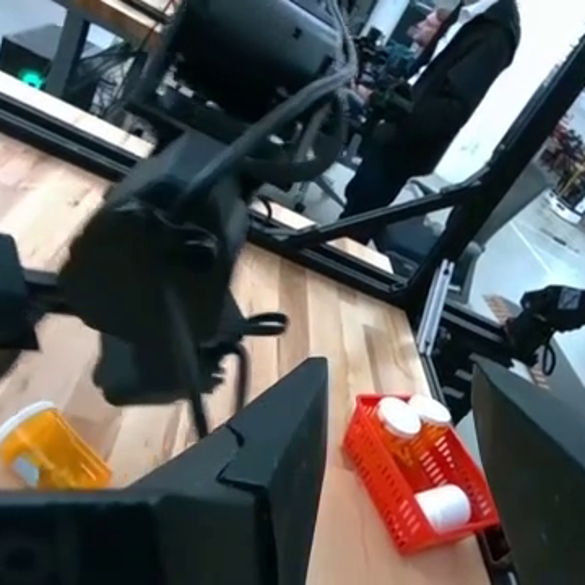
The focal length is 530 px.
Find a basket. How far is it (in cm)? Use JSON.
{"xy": [447, 465], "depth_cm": 54.4}
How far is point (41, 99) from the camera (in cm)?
76.9
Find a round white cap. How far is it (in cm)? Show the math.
Position in the image: (397, 415)
Edge pixels: (381, 400), (415, 435)
Apparent size = sqrt((415 - 381)^2 + (435 - 400)^2) = 49 px
Real size ≈ 4.6 cm
Distance = focal length * real size / apparent size = 530 * 4.6 / 49 = 49.8 cm
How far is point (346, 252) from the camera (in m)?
0.883
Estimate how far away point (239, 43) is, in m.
0.224
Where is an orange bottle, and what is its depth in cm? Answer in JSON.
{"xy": [39, 447], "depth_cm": 33.4}
